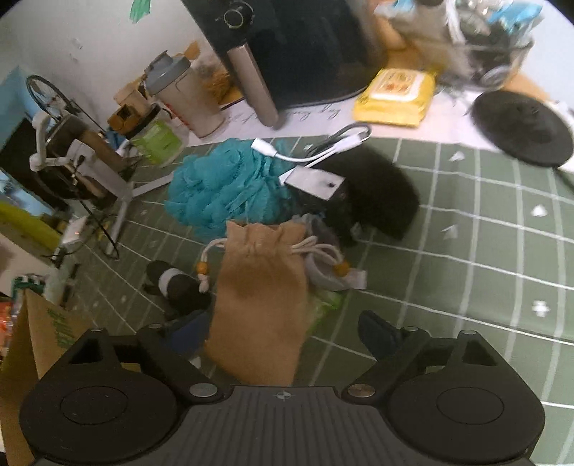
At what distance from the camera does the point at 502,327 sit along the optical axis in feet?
0.485

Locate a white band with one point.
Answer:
[164,281]

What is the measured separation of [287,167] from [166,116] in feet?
1.302

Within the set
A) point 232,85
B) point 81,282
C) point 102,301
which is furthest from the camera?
point 232,85

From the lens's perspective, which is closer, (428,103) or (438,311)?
(438,311)

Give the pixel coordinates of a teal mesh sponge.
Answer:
(222, 194)

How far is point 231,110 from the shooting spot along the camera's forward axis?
1.708 ft

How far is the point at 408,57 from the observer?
36.7 cm

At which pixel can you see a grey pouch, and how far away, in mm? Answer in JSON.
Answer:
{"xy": [322, 272], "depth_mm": 190}

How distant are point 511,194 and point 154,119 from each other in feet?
1.900

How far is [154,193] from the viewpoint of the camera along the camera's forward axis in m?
0.479

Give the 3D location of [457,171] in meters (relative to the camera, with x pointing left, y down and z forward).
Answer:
(-0.181, -0.082, 0.228)

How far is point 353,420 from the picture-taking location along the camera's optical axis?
4.3 cm

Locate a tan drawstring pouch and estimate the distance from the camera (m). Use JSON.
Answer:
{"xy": [262, 305], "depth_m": 0.200}

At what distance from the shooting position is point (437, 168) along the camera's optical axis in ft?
0.789

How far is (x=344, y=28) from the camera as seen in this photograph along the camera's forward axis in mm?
269

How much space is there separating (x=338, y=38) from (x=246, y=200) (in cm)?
27.5

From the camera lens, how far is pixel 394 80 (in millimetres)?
286

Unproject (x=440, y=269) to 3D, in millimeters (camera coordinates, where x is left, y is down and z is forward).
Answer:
(-130, 16, 194)

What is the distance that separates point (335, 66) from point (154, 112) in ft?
1.163

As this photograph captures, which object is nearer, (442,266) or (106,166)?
(442,266)
